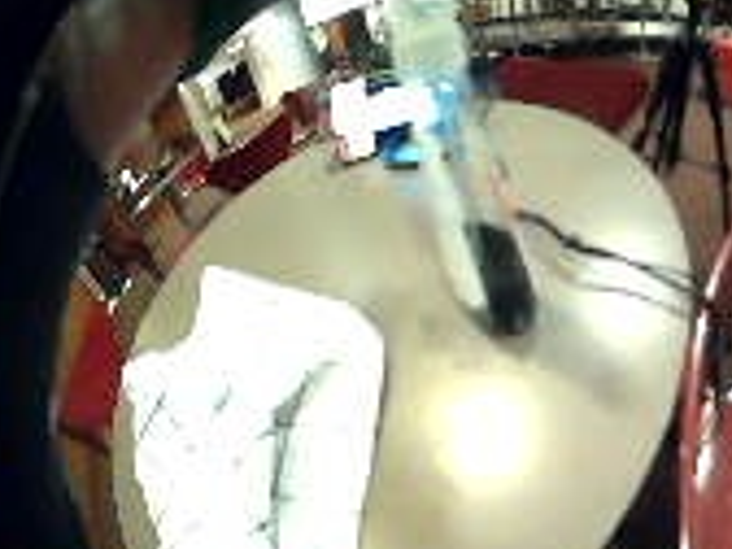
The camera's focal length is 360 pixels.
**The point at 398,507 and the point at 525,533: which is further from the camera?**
the point at 398,507

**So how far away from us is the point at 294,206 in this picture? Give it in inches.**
23.2 in

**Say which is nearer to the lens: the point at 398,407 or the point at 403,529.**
the point at 403,529

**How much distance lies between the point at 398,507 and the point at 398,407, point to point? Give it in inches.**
2.9 in

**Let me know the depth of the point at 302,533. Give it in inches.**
8.6 in

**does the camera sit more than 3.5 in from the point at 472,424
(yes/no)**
yes

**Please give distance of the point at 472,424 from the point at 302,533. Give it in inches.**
5.9 in

